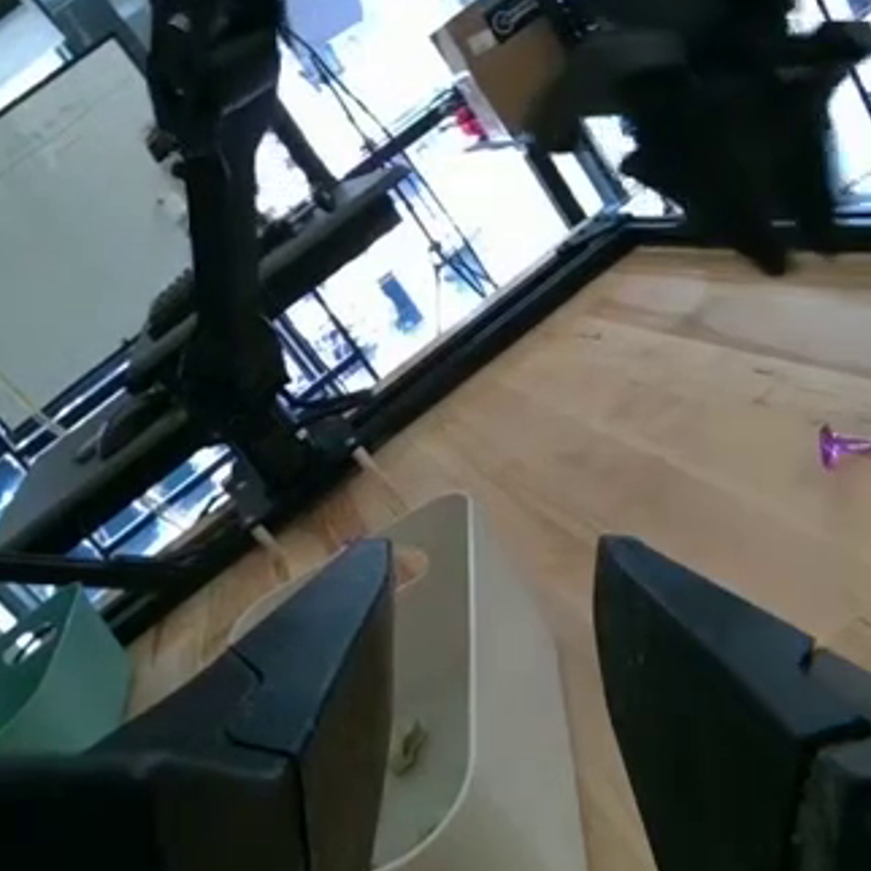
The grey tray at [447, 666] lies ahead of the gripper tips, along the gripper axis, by 10in.
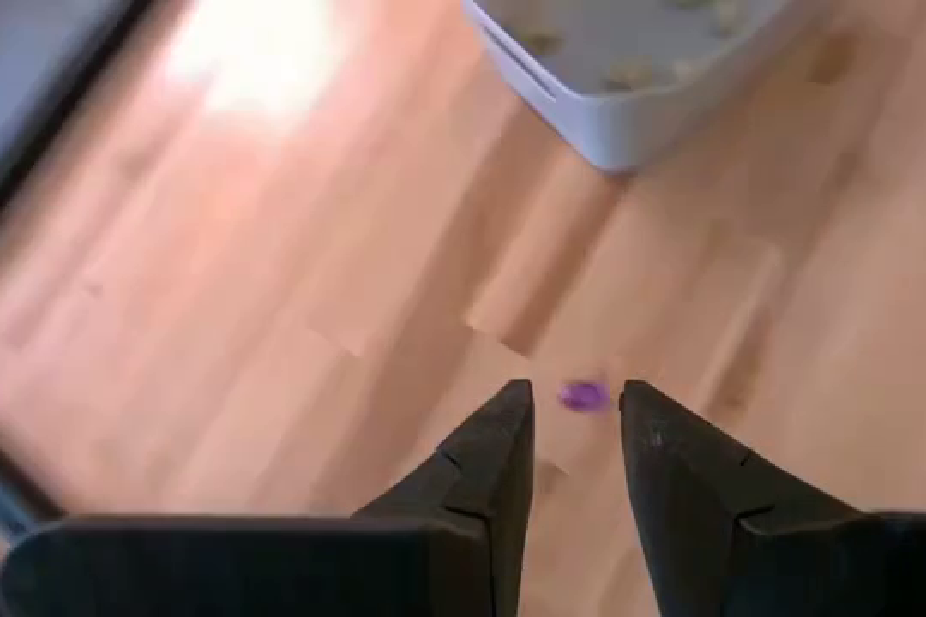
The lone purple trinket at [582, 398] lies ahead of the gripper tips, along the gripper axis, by 6in.
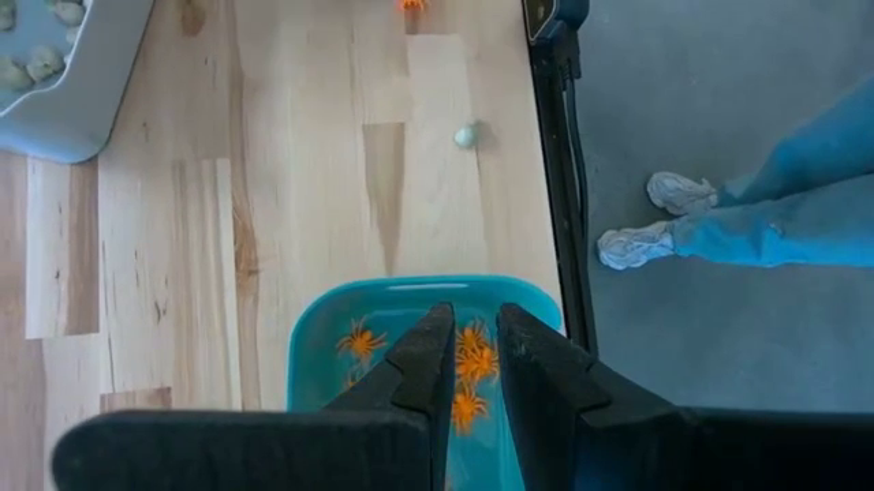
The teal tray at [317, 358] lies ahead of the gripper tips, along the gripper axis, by 5in.
